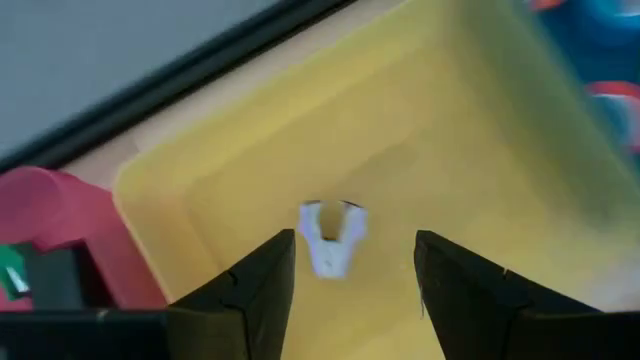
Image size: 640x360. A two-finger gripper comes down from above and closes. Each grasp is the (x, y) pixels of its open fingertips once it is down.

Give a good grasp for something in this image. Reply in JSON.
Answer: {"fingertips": [[296, 241], [373, 228]]}

